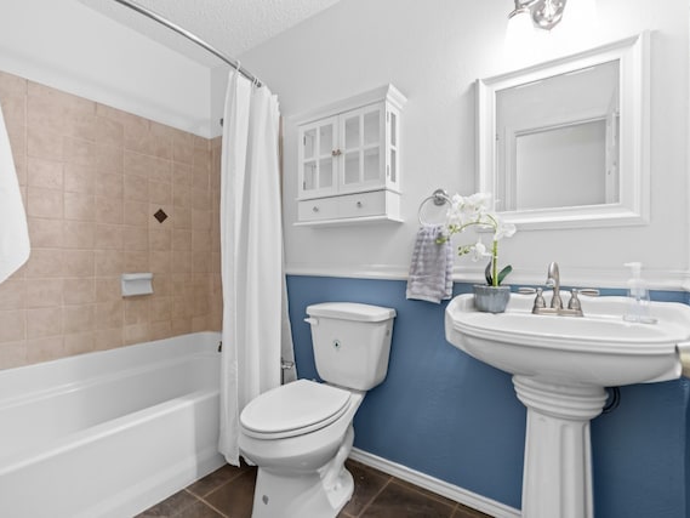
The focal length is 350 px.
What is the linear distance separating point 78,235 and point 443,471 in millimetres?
2161

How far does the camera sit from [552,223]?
1333 mm

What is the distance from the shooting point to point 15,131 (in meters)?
1.61

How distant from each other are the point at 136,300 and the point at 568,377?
7.15 ft

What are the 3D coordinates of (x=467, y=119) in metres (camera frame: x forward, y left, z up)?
(1.51, -0.51, 0.59)

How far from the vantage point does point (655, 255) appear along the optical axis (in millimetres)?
1197

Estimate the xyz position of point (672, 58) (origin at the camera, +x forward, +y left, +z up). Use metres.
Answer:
(1.17, -1.05, 0.64)

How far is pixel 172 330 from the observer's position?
7.41ft

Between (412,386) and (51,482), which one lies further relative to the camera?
(412,386)

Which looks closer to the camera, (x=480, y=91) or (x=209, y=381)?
(x=480, y=91)

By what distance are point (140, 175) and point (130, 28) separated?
0.89 metres

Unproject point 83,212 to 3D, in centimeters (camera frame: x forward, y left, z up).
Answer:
(185, 143, 25)

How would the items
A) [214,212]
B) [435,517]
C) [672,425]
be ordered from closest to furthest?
[672,425]
[435,517]
[214,212]

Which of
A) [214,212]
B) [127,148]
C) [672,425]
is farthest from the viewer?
[214,212]

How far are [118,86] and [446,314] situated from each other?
2.23 meters

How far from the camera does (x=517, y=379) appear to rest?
1.13 m

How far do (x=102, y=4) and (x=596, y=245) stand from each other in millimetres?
2661

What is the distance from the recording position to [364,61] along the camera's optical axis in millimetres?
1803

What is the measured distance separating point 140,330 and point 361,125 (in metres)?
1.76

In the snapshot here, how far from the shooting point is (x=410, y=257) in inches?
65.0

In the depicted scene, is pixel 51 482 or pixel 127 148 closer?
pixel 51 482

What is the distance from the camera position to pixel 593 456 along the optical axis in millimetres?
1271

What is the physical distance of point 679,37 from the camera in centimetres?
116
